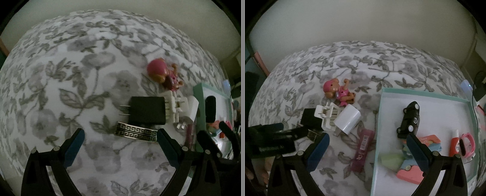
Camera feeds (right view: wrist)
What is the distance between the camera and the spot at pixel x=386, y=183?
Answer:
I'd say 11.7 cm.
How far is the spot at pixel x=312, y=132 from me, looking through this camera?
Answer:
Around 15.7 cm.
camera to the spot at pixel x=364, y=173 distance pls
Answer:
13.1 cm from the camera.
